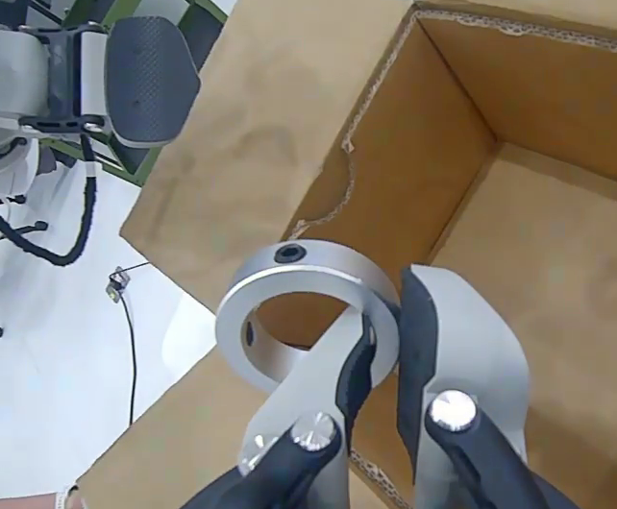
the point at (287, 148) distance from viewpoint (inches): 12.0
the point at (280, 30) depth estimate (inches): 12.7
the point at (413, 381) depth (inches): 3.7
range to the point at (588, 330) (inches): 11.5
